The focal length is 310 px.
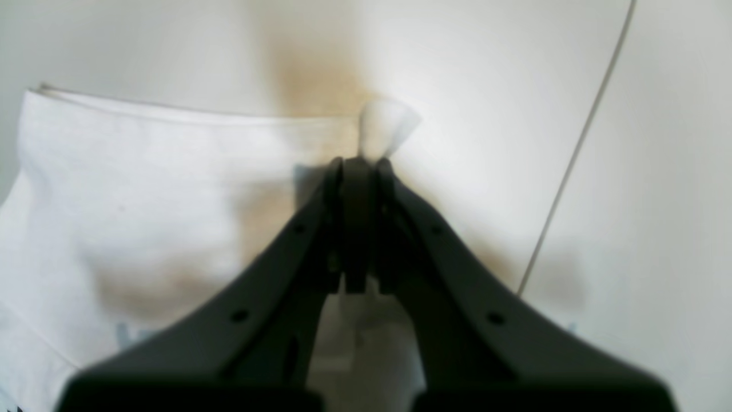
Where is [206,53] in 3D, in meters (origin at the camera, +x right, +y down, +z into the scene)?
(-0.056, -0.053, 0.109)

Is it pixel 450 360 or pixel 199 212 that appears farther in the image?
pixel 199 212

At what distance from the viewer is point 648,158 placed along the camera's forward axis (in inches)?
4.11

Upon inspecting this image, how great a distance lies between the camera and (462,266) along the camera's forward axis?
2.76 inches

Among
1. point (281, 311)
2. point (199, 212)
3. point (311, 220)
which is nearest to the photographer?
point (281, 311)

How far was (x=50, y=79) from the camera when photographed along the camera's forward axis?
0.111 m

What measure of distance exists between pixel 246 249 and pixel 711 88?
0.171 meters

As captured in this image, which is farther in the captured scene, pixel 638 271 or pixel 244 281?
pixel 638 271

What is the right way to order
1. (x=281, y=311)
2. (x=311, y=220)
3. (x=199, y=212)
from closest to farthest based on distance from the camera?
(x=281, y=311) < (x=311, y=220) < (x=199, y=212)

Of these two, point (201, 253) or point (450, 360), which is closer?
point (450, 360)

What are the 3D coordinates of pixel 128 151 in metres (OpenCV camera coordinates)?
(-0.090, -0.020, 0.117)

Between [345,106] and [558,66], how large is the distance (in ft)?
0.238

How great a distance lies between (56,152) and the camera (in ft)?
0.382

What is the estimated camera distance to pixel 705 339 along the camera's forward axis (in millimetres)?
116

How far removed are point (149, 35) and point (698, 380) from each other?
0.794 feet

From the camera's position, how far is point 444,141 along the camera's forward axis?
0.111 metres

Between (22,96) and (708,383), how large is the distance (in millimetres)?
280

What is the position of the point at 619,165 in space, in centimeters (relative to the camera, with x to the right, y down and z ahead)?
(8.6, -1.4, 10.6)

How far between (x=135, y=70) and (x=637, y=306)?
20.2 centimetres

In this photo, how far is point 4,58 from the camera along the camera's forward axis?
10.9 centimetres

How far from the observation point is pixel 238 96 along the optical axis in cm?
11.1

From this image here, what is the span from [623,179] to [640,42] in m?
0.044

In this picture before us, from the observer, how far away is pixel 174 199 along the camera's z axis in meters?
0.120
